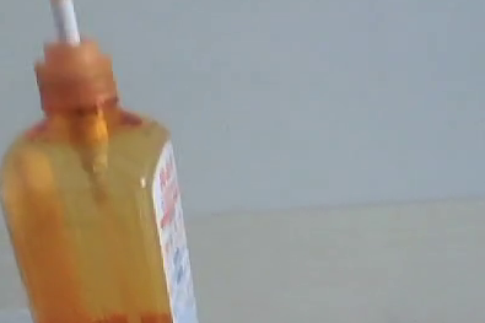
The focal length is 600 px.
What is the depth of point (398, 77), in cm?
63.4
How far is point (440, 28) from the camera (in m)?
0.613
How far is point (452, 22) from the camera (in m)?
0.611
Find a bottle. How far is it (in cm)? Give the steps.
Position in the image: (111, 292)
Opposite edges: (13, 244), (183, 219)
Size in pixels = sqrt((183 - 13)^2 + (244 - 219)^2) = 172 px
Real size ≈ 8.4 cm
Depth = focal length * real size / size in pixels = 600 * 8.4 / 172 = 29.3 cm
